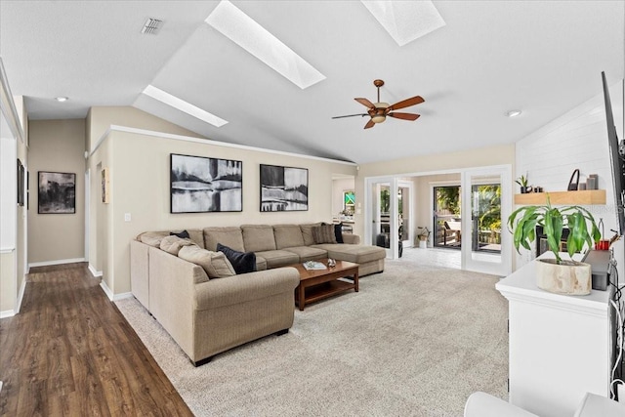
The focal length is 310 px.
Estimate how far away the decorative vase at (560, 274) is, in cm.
113.2
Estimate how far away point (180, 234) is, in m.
4.449
